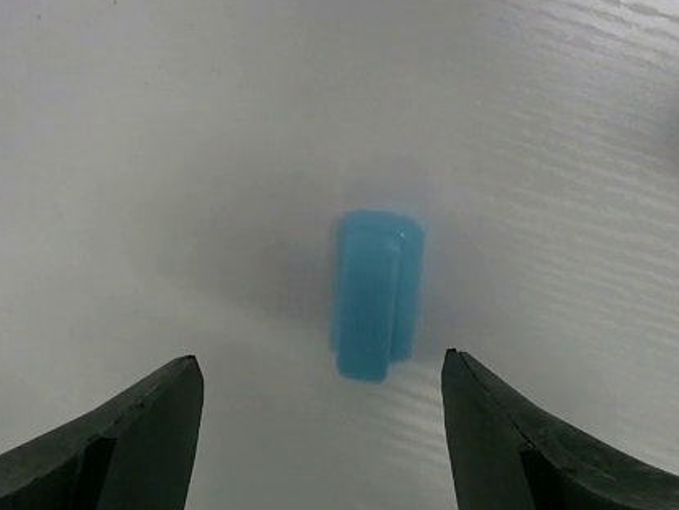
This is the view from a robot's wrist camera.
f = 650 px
true distance point column 98, row 157 to point column 69, row 167:
0.011 m
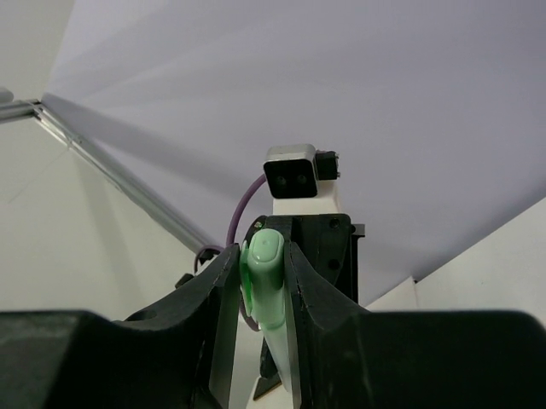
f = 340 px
true distance point column 446, row 194 to point column 124, row 143:
0.717 m
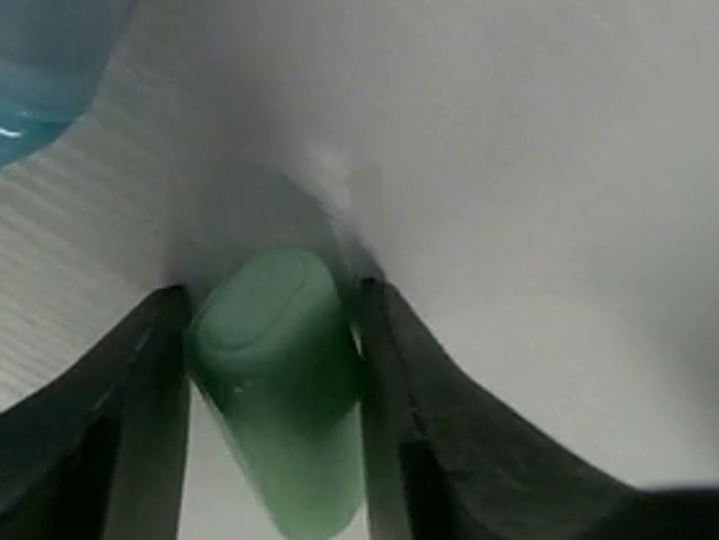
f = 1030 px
true distance point column 569, row 266 to point column 11, row 294:
0.080 m
